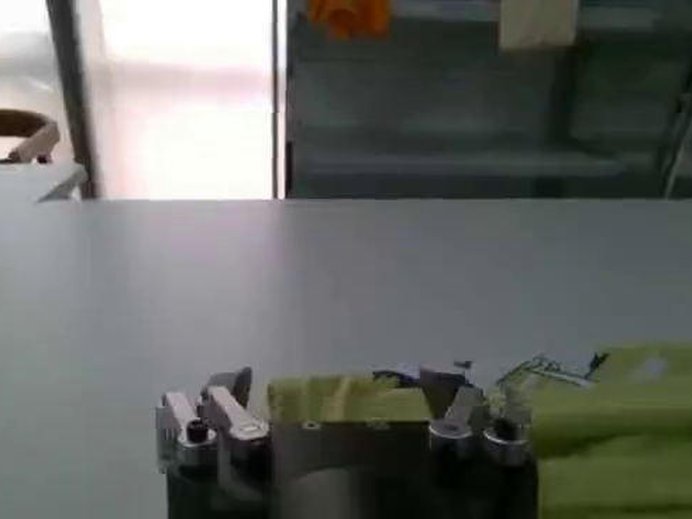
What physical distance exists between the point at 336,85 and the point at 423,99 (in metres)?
0.289

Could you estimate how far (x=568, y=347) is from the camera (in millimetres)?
352

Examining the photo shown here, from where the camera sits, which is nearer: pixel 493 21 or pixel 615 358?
pixel 615 358

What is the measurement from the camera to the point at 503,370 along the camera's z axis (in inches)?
12.63

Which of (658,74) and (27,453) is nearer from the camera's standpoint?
(27,453)

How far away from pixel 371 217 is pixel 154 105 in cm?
131.2

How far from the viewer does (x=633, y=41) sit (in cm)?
152.2

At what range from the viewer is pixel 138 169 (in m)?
1.664

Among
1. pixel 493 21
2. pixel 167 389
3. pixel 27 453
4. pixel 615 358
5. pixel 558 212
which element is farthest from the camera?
pixel 493 21

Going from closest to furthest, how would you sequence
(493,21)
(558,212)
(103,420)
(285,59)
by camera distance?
1. (103,420)
2. (558,212)
3. (285,59)
4. (493,21)

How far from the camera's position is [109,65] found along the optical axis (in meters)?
1.517

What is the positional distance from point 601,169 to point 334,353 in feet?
4.108

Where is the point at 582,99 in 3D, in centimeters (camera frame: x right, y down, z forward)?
(76.4, -51.8, 157.3)

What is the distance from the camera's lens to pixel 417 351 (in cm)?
33.2

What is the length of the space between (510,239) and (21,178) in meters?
0.697

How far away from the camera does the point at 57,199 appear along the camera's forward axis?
24.77 inches

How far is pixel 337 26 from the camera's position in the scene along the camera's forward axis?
1.044 m

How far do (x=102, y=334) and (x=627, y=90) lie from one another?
69.59 inches

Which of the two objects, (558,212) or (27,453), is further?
(558,212)

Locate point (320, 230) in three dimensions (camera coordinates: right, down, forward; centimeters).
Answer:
(-3.1, -3.3, 54.1)

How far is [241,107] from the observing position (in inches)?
63.70

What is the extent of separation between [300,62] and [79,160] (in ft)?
2.897

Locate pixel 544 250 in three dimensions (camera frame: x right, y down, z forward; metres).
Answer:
(0.216, -0.010, 0.527)
